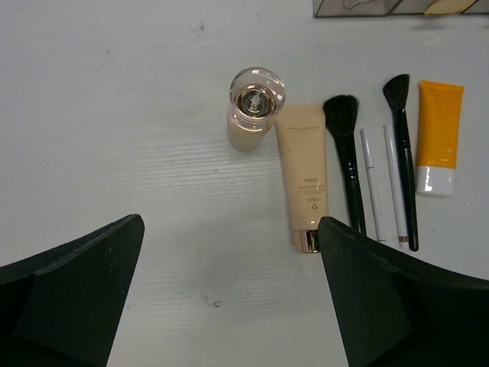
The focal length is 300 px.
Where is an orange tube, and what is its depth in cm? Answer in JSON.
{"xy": [439, 138], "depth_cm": 29.0}
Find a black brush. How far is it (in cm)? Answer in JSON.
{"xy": [344, 153], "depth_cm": 29.3}
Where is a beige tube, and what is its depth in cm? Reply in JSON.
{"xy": [303, 173], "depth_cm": 27.4}
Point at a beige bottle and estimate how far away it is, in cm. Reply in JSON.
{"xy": [251, 107], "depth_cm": 19.3}
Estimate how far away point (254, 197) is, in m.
0.294
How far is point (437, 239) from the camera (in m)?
0.303
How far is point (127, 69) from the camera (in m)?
0.291
